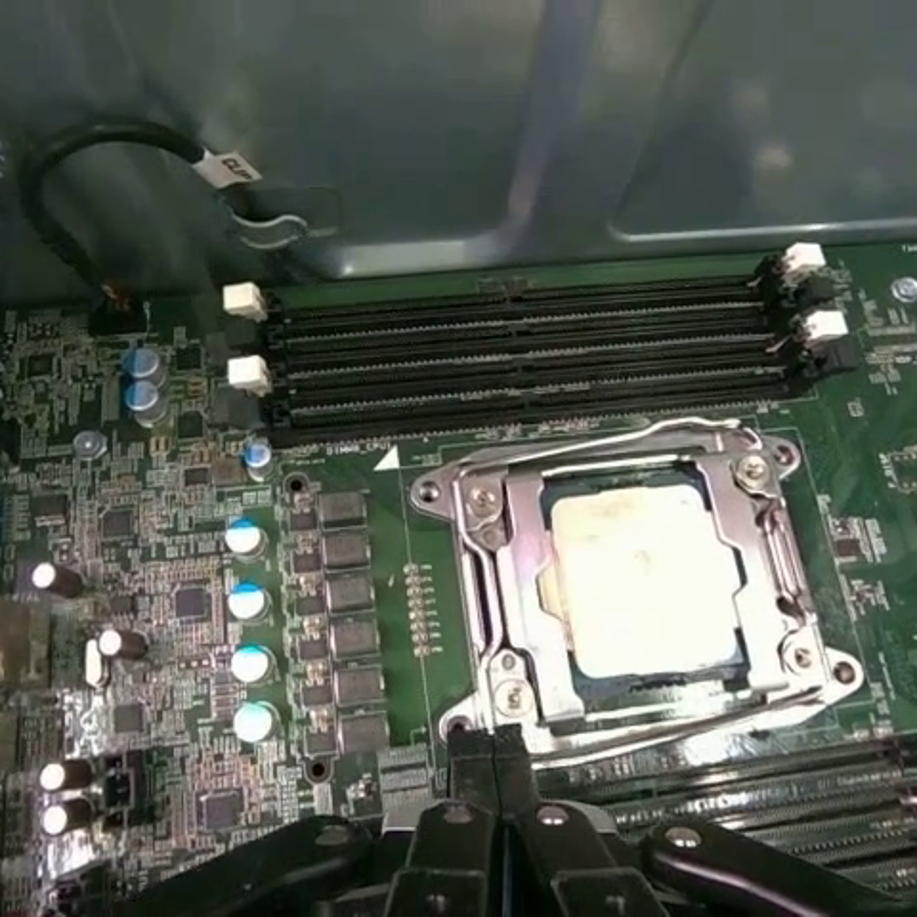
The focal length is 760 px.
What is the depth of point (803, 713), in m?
0.177
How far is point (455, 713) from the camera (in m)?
0.171
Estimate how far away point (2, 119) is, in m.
0.141
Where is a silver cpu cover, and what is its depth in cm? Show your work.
Location: (631, 558)
Edge pixels: (611, 437), (658, 743)
Span in pixels = √((658 - 611)² + (743 - 437)²) = 310 px
Physical span ≈ 7.4 cm
Distance from the camera = focal length × physical span / span in pixels = 760 × 7.4 / 310 = 18.1 cm
